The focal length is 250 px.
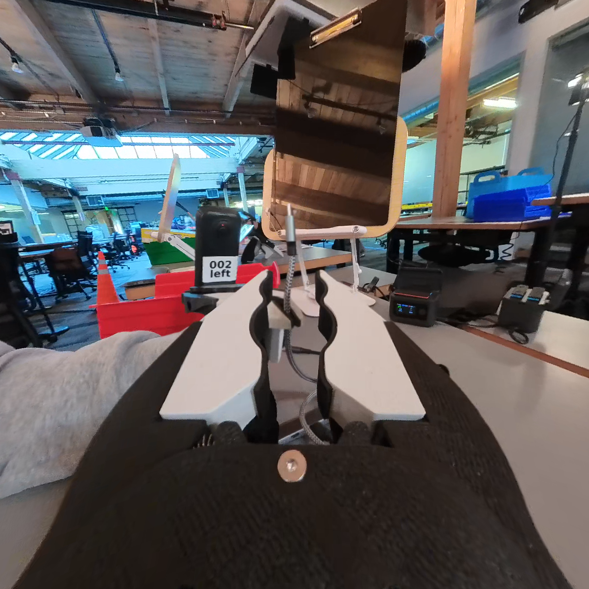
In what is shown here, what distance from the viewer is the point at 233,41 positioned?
359.8 cm

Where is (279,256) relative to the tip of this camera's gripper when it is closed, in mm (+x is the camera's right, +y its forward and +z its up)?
(-57, 807, 134)

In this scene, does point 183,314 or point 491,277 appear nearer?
point 183,314

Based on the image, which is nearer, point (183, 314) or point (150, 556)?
point (150, 556)

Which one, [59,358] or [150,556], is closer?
[150,556]

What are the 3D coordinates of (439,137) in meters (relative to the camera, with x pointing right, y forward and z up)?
(1.461, 2.486, 1.578)

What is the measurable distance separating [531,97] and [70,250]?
20.181ft

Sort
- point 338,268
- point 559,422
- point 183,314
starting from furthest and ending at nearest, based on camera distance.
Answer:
point 338,268 > point 183,314 > point 559,422

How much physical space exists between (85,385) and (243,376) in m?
0.243

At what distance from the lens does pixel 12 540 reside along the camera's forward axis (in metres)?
0.180

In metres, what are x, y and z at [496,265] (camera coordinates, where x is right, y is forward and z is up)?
(2.238, 2.742, 0.322)

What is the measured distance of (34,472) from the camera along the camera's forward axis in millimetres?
210

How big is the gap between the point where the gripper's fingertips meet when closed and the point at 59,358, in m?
0.270

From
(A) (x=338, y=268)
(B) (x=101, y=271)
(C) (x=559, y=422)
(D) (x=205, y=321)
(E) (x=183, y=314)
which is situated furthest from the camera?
(B) (x=101, y=271)

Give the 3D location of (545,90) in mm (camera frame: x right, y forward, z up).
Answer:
(2785, 2737, 2254)

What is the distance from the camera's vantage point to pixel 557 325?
1.282ft

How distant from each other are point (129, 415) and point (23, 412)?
253mm

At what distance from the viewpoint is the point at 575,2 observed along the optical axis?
7.722 ft

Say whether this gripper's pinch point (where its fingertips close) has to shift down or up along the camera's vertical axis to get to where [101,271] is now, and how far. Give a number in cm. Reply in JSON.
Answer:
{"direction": "up", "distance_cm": 25.1}

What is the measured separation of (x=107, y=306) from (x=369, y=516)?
44.6cm

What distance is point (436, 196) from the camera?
8.656ft

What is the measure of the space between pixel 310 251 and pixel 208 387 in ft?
3.333

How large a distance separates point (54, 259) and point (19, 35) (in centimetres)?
280.8

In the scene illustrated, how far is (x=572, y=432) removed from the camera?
218 millimetres

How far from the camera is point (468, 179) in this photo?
398.6cm

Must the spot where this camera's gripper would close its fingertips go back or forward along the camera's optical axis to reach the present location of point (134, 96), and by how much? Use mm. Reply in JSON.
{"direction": "forward", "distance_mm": 4456}

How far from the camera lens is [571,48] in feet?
8.385
